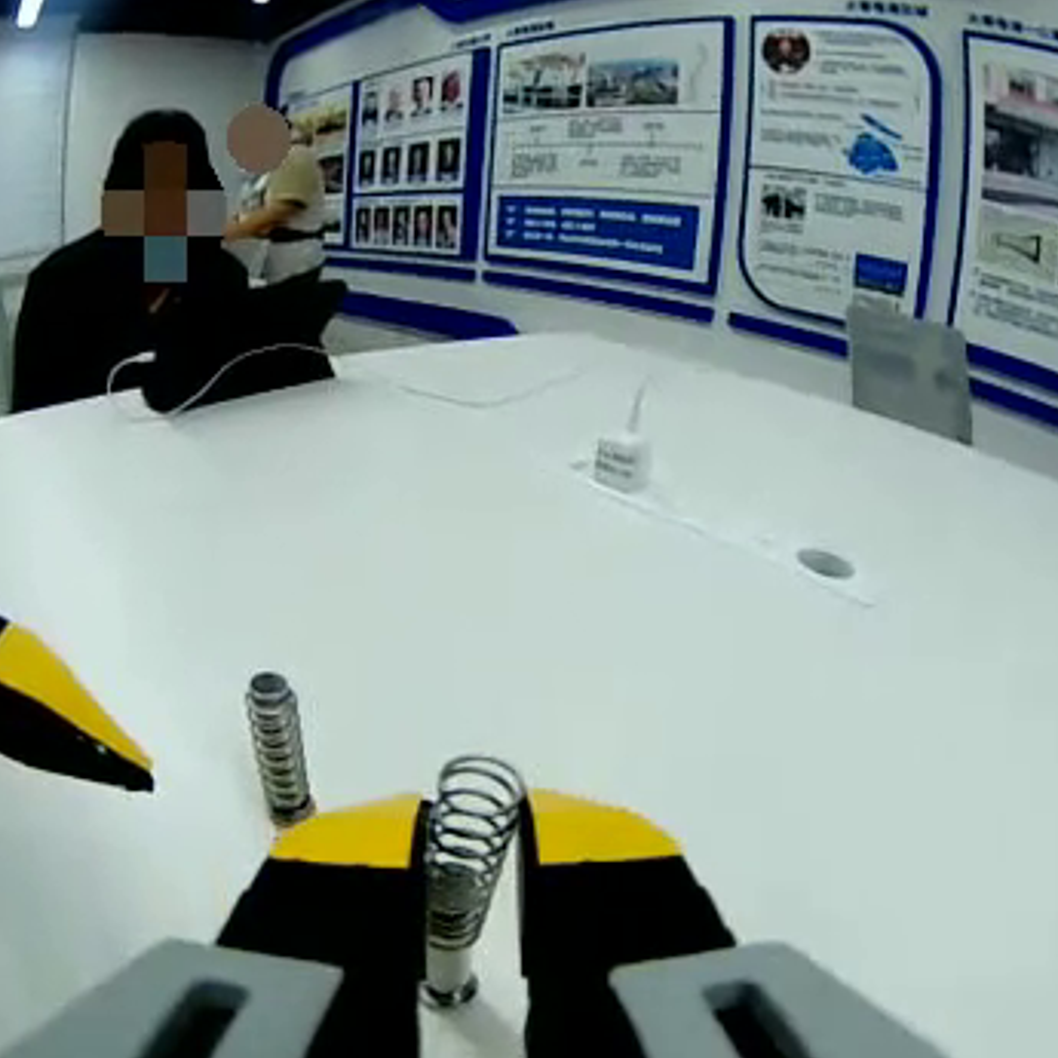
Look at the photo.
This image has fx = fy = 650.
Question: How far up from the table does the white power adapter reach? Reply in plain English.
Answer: It's 41 mm tall.

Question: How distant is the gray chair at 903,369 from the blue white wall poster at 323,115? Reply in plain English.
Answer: Somewhere around 3771 mm.

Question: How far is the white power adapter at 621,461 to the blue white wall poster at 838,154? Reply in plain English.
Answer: Somewhere around 1891 mm.

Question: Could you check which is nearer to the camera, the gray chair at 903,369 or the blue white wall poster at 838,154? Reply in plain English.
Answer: The gray chair, I think.

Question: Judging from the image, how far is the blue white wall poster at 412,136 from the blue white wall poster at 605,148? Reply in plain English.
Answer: Around 1256 mm, point to point.

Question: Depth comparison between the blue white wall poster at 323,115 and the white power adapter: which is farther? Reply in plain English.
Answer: The blue white wall poster, I'd say.

